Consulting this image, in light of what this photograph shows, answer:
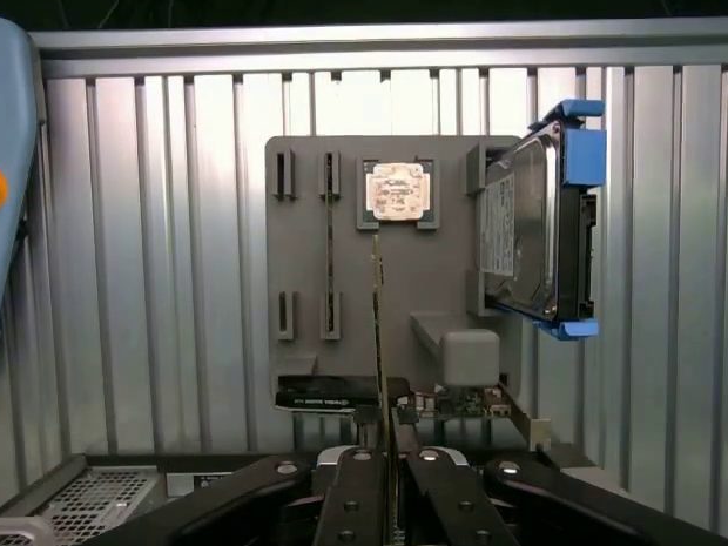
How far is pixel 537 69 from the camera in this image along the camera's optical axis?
0.38 metres

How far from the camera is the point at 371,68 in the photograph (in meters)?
0.38

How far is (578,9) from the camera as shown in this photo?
114.8 cm

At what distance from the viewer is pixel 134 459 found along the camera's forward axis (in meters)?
0.38

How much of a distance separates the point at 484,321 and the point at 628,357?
5.16 inches

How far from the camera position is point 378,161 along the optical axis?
14.07 inches

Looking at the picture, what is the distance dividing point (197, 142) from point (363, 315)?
19.5 centimetres

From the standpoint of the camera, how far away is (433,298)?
1.227 ft

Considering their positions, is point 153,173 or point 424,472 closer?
point 424,472

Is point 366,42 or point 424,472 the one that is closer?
point 424,472

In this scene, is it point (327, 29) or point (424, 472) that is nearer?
point (424, 472)

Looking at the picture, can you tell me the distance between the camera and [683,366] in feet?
1.28

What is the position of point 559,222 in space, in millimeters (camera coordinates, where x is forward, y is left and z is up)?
(227, -96, 25)

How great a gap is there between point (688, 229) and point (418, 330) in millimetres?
248

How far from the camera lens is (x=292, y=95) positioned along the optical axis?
376 mm

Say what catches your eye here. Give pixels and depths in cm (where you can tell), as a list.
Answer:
- thin ram [377,319]
- round silver pivot screw [283,467]: 10.0 cm

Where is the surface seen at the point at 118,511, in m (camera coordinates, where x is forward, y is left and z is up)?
(0.317, 0.172, -0.167)

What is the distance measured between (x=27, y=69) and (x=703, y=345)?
57.9 cm
